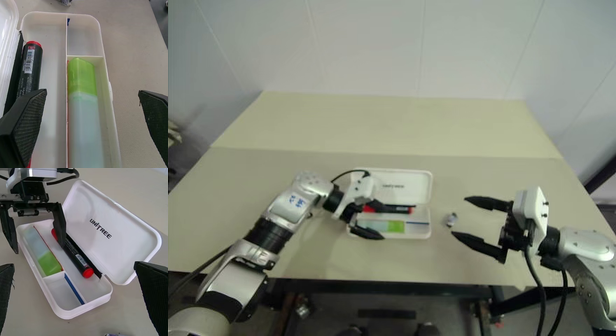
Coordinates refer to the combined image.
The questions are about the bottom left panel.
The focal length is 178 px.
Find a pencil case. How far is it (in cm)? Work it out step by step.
Location: (131, 242)
Endpoints: (39, 282), (129, 211)
Span in pixels = √((129 - 39)² + (282 - 211)²) = 115 px
Physical span ≈ 15.9 cm
Distance from the camera = focal length × physical span / span in pixels = 178 × 15.9 / 115 = 24.6 cm
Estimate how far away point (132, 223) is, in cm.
23.9
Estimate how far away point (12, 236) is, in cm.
24.8
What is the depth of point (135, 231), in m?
0.235
